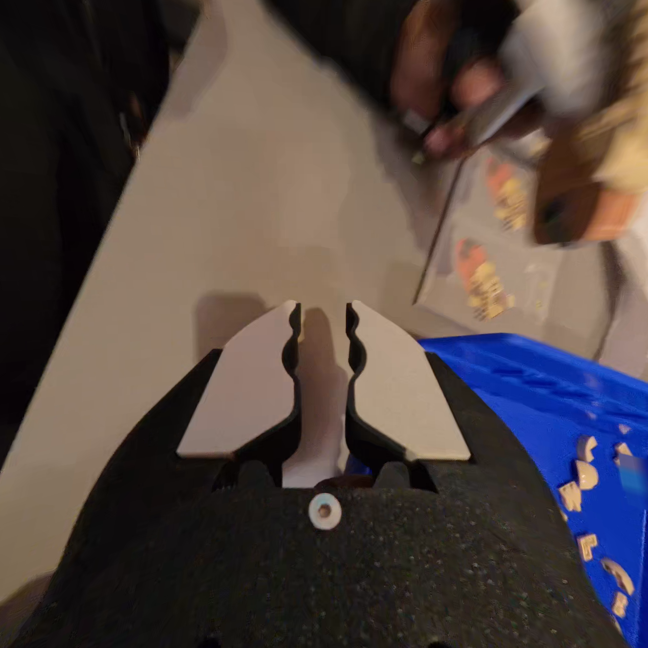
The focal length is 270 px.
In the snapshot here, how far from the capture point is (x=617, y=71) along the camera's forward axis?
0.107 m

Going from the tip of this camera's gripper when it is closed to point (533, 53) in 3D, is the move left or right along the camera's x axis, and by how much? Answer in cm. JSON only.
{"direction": "right", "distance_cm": 9.2}

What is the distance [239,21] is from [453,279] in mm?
294

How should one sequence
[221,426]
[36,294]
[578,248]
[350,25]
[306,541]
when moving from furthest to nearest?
1. [578,248]
2. [350,25]
3. [36,294]
4. [221,426]
5. [306,541]

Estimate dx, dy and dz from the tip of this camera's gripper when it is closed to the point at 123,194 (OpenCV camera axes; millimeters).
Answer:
(-144, -84, 51)

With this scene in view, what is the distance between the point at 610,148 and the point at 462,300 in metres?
0.140

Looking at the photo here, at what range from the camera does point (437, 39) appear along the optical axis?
170mm

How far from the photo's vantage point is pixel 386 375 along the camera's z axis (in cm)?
8.5

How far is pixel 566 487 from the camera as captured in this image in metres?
0.228

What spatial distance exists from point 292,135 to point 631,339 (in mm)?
352

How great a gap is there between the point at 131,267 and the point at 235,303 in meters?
0.074

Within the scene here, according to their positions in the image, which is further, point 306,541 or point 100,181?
point 100,181

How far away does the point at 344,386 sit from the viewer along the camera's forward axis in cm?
20.8

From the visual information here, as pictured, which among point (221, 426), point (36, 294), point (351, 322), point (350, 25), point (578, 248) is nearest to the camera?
point (221, 426)

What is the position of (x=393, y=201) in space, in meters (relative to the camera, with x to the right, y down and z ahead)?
(0.062, -0.109, 0.242)

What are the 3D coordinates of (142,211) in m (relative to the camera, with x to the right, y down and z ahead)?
(-0.131, -0.081, 0.197)

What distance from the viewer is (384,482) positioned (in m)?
0.057

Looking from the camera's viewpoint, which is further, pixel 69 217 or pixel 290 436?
pixel 69 217

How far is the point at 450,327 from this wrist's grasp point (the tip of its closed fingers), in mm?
141

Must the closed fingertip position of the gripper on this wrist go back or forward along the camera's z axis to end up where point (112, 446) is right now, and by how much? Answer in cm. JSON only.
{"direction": "forward", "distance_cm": 2.7}

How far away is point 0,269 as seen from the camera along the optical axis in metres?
0.160

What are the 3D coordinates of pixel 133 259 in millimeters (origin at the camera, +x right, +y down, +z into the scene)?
(-134, -46, 191)

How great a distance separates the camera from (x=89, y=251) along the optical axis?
0.641ft

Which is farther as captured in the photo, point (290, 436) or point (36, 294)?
point (36, 294)

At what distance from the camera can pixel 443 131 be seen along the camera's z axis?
19.8 cm

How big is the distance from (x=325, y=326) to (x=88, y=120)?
0.201m

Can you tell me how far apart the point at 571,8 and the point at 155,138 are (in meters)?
0.249
